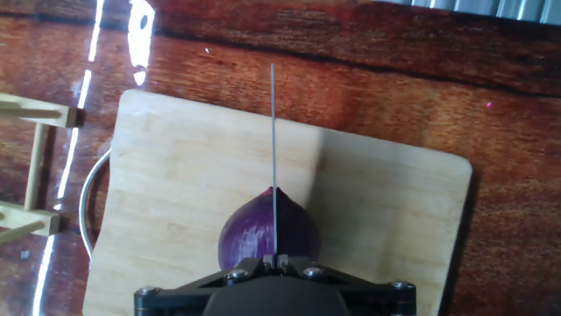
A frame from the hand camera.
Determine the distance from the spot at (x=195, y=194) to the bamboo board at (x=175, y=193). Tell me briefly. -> They're about 19 millimetres apart.
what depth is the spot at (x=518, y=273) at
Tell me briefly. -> Approximately 371 millimetres.
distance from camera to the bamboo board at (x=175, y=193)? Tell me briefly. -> About 382 millimetres.
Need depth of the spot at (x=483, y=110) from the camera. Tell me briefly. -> Around 369 millimetres.
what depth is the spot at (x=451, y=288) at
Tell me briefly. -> The depth is 377 millimetres.
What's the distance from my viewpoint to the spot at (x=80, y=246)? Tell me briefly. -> 412 millimetres or so.
